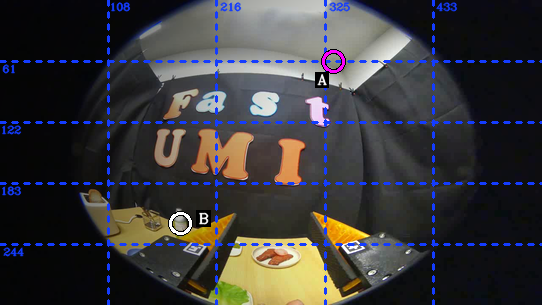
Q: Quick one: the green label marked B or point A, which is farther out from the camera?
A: Point A.
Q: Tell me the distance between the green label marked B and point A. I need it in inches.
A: 102.9 inches.
